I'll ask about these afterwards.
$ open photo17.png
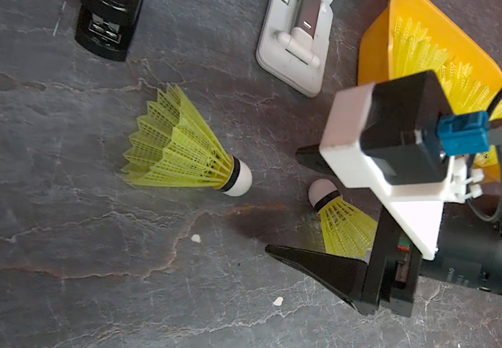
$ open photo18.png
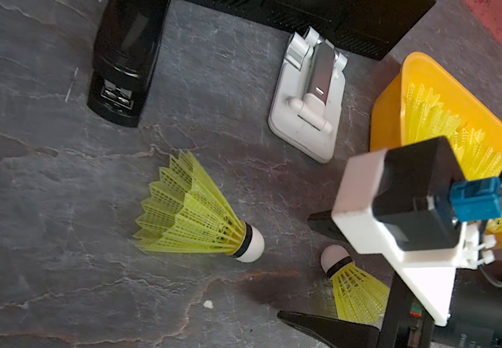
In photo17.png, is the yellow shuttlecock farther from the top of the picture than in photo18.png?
no

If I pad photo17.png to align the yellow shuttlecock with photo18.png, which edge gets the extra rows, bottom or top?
top

